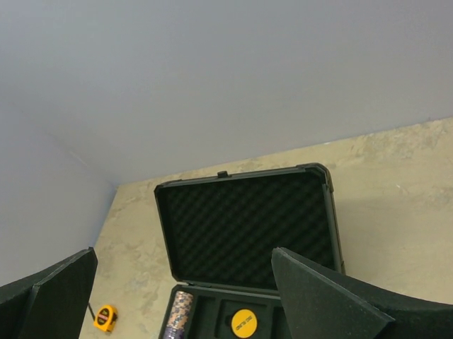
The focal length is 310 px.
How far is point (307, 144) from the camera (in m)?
0.738
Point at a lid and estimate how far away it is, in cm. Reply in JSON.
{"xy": [236, 215], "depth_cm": 55.8}
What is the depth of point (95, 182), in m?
1.050
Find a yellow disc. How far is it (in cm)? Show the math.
Pixel: (244, 323)
Edges: (231, 323), (257, 323)
Size in pixels = 257 - 231 = 26 px
True size ~ 4.6 cm
Depth = focal length * true size / size in pixels = 310 * 4.6 / 26 = 54.8 cm
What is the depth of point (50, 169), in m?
0.922
